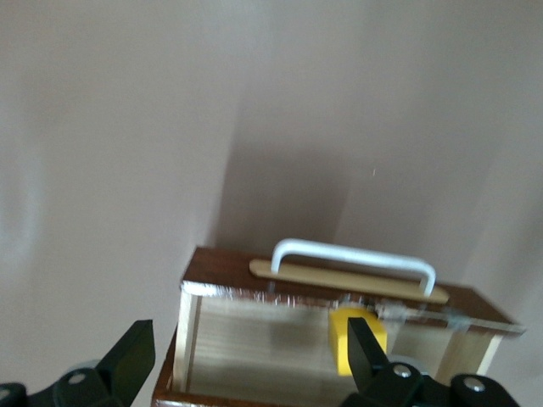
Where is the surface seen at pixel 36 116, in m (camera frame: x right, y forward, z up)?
(-0.292, 0.401, 0.109)

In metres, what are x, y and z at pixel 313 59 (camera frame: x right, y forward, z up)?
(0.048, 0.393, 0.175)

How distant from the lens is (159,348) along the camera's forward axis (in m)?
0.517

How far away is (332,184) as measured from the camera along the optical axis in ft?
1.464

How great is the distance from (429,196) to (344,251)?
0.213 metres

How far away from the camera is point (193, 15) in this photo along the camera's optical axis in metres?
0.373

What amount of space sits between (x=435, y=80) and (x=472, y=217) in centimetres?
20.3

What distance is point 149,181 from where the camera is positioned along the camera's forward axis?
43.5cm

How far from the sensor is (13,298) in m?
0.481

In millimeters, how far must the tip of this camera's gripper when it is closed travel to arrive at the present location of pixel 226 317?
220

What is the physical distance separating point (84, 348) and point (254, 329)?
0.324 metres

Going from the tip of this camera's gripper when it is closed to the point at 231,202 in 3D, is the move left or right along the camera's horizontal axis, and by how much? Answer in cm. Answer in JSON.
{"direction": "left", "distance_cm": 4.7}

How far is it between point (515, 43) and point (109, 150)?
52.1 centimetres

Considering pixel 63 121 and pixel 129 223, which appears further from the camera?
pixel 129 223

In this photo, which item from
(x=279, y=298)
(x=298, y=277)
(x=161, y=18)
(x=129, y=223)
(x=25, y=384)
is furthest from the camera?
(x=25, y=384)

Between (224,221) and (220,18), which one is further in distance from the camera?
(224,221)

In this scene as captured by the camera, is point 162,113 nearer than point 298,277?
No

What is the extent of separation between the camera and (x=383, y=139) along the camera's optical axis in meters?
0.428

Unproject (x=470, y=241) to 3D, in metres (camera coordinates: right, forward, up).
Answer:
(0.292, 0.484, -0.054)

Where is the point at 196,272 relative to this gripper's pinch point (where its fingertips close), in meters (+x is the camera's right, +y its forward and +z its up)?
(-0.059, 0.135, -0.002)

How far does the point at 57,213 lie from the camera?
443 millimetres

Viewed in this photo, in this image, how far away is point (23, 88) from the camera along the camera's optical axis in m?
0.390

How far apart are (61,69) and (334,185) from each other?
1.199ft

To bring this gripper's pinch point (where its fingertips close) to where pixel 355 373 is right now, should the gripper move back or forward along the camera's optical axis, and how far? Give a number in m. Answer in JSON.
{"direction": "back", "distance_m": 0.028}

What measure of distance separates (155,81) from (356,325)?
1.213ft

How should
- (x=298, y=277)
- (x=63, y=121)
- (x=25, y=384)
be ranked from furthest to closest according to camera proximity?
(x=25, y=384), (x=63, y=121), (x=298, y=277)

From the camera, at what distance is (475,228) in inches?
18.78
